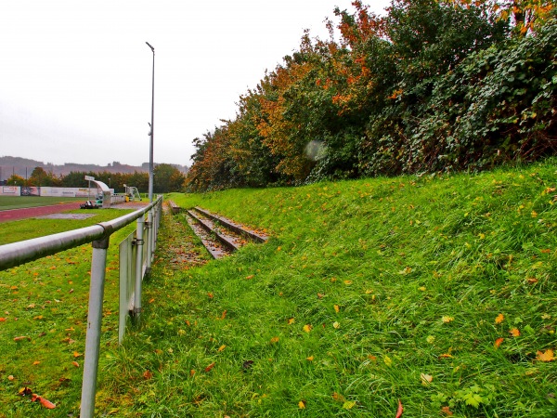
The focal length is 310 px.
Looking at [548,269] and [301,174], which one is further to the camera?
[301,174]

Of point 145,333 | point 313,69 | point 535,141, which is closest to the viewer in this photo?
point 145,333

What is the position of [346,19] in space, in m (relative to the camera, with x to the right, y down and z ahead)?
(2.17, -6.00, 9.90)

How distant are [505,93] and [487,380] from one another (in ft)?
15.4

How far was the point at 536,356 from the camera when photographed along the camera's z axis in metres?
1.57

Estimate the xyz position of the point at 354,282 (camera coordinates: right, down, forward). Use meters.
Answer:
(0.70, 0.68, 2.89)

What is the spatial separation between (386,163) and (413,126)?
94cm

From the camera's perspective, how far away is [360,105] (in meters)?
8.34

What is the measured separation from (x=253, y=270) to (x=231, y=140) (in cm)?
1623

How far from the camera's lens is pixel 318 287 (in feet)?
10.1

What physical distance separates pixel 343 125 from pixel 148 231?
22.1 feet

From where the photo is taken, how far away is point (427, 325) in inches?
81.8

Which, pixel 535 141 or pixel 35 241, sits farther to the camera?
pixel 535 141

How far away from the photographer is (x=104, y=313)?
11.6ft

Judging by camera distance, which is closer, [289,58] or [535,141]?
[535,141]

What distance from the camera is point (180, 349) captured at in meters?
2.56

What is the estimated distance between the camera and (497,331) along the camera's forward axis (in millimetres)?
1777

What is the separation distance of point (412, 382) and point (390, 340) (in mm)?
391

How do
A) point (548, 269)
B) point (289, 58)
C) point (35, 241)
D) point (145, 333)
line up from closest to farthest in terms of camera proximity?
1. point (35, 241)
2. point (548, 269)
3. point (145, 333)
4. point (289, 58)

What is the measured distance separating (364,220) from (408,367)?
2596mm

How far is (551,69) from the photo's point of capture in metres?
4.22

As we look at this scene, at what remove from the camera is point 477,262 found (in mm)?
2355

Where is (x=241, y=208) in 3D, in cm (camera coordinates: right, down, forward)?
(-122, -2, 1034)
